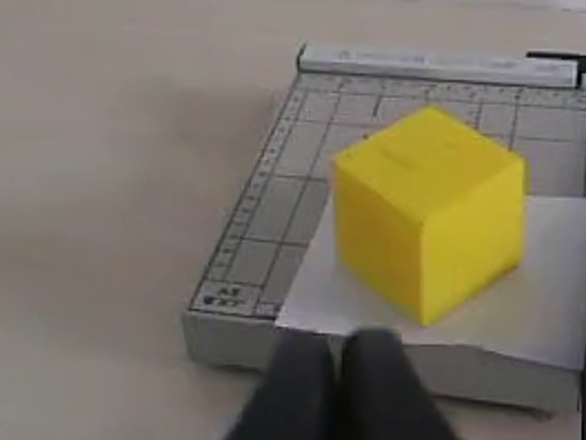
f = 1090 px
Checking: how far is pixel <291, 105> from my camera right now? No need to be exact. Answer in a sentence.

Relative to the camera, pixel <291, 105> sits at a depth of 0.62 m.

Depth of pixel <442, 194> from the viewer? No need to be exact. Answer in a sentence.

From the look of it, pixel <442, 194> is 0.46 m from the camera.

In terms of depth, which comes first from the camera: pixel <78, 358> or pixel <378, 12>? Answer in a sentence.

Between pixel <78, 358> and pixel <378, 12>, the lens is nearest to pixel <78, 358>.

Which one is deeper in the image, pixel <558, 343> or pixel <154, 225>? Answer in a sentence.

Depth comparison of pixel <154, 225> and pixel <558, 343>: the farther is pixel <154, 225>.

Need depth of pixel <294, 327> from the camera. No need to be exact. Answer in a sentence.

Looking through the camera, pixel <294, 327> is about 0.49 m away.

